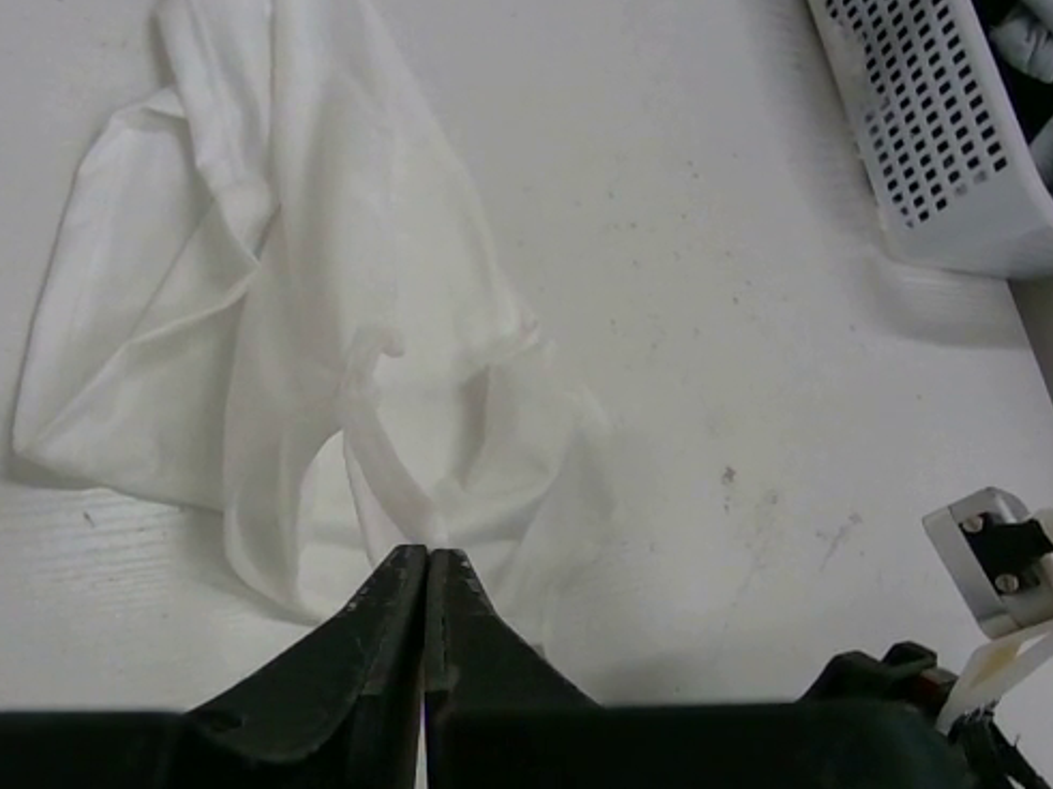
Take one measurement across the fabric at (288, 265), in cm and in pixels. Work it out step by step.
Physical size ~ 24.4 cm
Endpoints: (92, 149), (604, 454)
Size in the image = sqrt((604 - 92)**2 + (454 - 149)**2) = 596 px
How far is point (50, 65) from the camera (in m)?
0.31
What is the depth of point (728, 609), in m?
0.40
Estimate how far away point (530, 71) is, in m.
0.44
